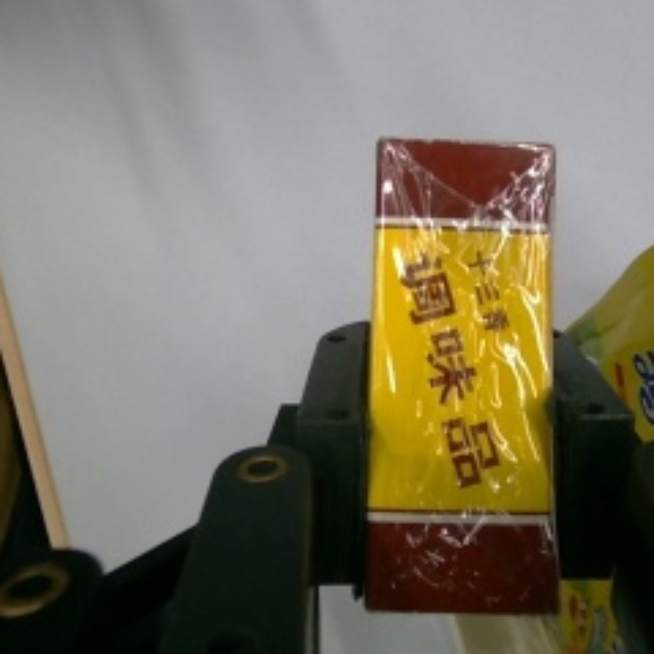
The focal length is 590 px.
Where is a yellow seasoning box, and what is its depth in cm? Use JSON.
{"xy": [459, 554], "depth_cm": 7.8}
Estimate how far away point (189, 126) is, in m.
0.341
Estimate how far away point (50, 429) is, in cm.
29.6
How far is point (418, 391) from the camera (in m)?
0.082
